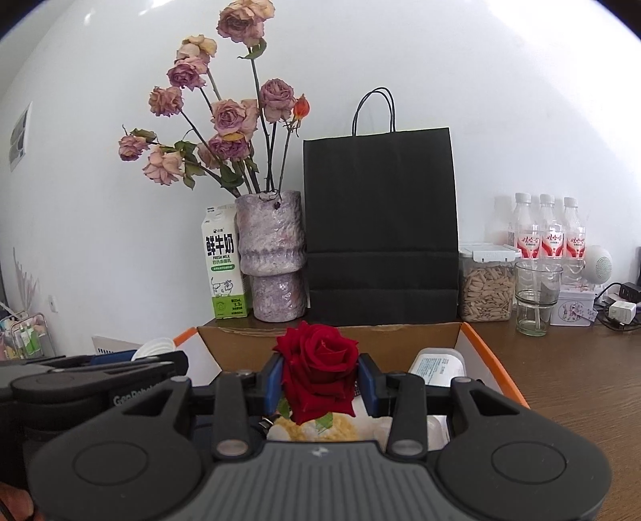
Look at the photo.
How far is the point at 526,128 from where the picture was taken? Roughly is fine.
Roughly 0.44 meters.
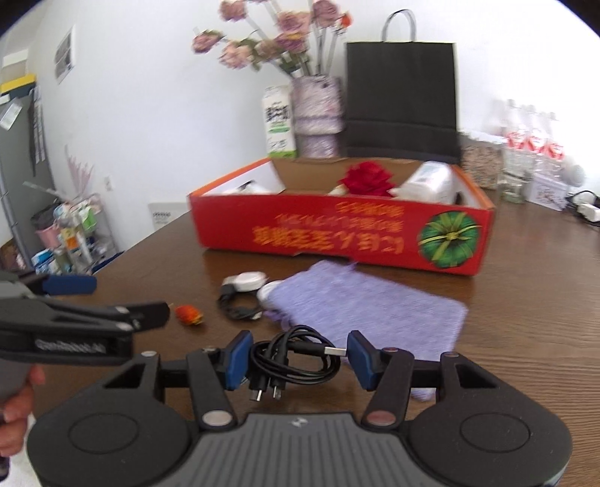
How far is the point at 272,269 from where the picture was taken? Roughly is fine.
Roughly 0.29 meters.
